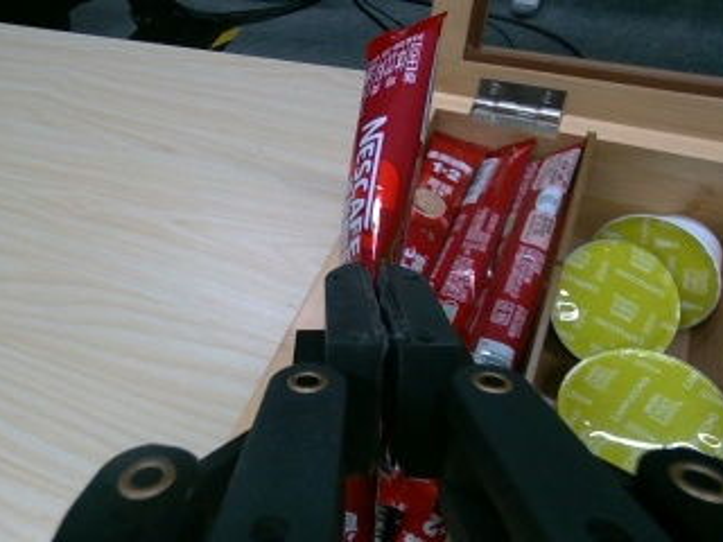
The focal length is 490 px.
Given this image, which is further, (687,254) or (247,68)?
(247,68)

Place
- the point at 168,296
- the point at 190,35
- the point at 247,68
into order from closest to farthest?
the point at 168,296 → the point at 247,68 → the point at 190,35

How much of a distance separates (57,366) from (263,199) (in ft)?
0.50

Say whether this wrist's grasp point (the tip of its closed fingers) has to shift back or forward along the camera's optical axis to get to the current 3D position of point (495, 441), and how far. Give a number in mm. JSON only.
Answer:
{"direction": "back", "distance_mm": 50}

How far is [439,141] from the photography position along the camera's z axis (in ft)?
0.76

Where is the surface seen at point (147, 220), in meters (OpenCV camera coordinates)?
(-0.139, -0.033, 0.310)

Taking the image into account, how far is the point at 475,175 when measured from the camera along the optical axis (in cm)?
22.6

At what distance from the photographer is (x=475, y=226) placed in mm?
203

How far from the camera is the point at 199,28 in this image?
1.43 m

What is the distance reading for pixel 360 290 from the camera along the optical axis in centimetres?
9.5

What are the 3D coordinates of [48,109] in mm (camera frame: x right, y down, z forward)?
(-257, -133, 385)

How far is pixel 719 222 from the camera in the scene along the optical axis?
225mm

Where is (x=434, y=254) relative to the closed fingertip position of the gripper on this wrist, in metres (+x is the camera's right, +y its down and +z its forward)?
(0.028, -0.015, 0.087)

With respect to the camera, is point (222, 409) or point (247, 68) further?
point (247, 68)

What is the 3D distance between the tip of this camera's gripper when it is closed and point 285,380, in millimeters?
44

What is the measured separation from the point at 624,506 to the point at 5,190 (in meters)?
0.41

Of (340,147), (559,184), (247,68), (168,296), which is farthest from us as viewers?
(247,68)

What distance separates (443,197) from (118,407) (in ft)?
0.63

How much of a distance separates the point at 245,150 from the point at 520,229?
0.21m

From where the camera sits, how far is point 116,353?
10.17 inches

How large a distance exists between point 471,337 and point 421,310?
9.0 cm

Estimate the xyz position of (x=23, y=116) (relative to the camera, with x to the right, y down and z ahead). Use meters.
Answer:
(-0.278, -0.128, 0.383)

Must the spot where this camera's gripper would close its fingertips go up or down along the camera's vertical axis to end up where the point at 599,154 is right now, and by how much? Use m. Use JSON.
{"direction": "up", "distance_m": 0.059}

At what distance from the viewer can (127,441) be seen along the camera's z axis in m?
0.23

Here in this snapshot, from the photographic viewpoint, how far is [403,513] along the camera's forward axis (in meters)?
0.16

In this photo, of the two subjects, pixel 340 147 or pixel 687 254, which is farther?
pixel 340 147

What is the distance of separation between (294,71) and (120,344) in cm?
24.4
